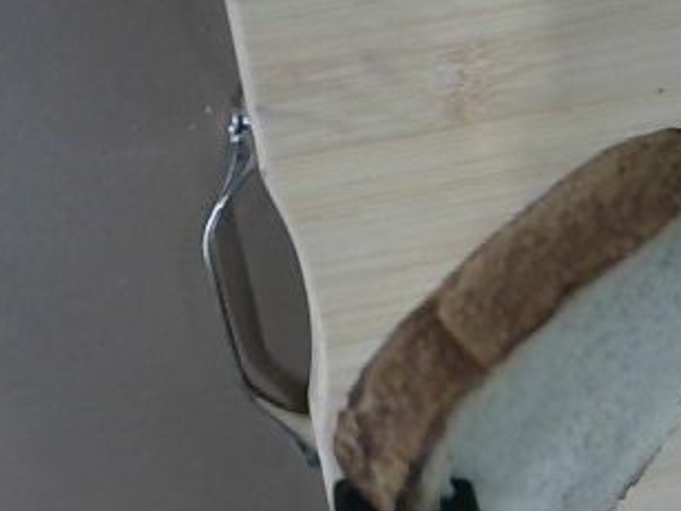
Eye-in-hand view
What is the distance between the camera and the spot at pixel (x=664, y=306), in millimetres?
Answer: Estimated at 172 mm.
How far away from the viewer does the spot at pixel (x=82, y=374) sit, in millimetres?
Answer: The spot at pixel (x=82, y=374) sits about 275 mm away.
Please tell me the depth of the spot at pixel (x=421, y=277) as seen from the camera. Answer in millimetres.
Answer: 251 mm from the camera.
Would you say the spot at pixel (x=91, y=107) sits under 90 mm away from the camera? Answer yes or no.
Answer: No.
distance from camera to the spot at pixel (x=98, y=202), in millimetres?
Answer: Roughly 245 mm from the viewpoint.
Who's closer to the camera, the spot at pixel (x=80, y=47) or the spot at pixel (x=171, y=310)?
Answer: The spot at pixel (x=80, y=47) sits closer.
